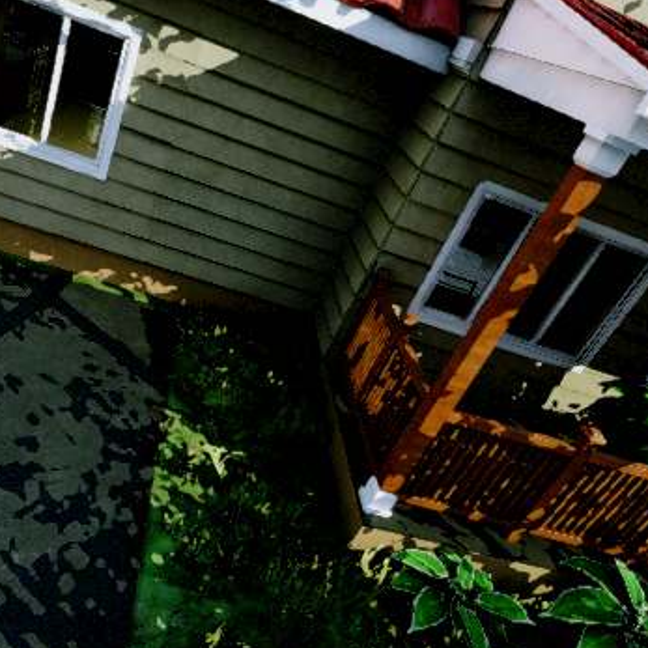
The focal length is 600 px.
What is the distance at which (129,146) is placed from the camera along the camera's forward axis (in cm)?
541

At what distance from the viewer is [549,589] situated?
4.81 meters

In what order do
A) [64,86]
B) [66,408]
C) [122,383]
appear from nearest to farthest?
[66,408] → [122,383] → [64,86]

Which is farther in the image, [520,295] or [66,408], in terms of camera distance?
[66,408]

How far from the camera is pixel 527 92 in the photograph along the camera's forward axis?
13.0 ft

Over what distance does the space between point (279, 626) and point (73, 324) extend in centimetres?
312

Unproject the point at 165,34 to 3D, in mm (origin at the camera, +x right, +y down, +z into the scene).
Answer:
(-1387, -2500, 4980)

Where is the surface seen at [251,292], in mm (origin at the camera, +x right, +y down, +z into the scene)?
(-815, -348, 6369)

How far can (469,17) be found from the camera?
16.4 ft

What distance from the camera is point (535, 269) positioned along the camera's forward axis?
137 inches

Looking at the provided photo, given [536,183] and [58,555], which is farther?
[536,183]

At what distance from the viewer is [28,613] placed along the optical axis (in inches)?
122

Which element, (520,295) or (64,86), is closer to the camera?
(520,295)

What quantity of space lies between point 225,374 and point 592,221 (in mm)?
3538

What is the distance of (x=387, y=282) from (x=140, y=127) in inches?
105

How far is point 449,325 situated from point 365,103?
2.22 m

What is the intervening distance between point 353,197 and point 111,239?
8.15 ft

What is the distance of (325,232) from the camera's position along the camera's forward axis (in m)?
6.15

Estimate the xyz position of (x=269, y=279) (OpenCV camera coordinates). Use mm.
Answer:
(-610, -485, 6339)

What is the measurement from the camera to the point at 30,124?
800 cm

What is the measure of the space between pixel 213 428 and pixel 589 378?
3.93 metres

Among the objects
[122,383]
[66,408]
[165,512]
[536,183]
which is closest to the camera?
[165,512]

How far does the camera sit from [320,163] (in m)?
5.76
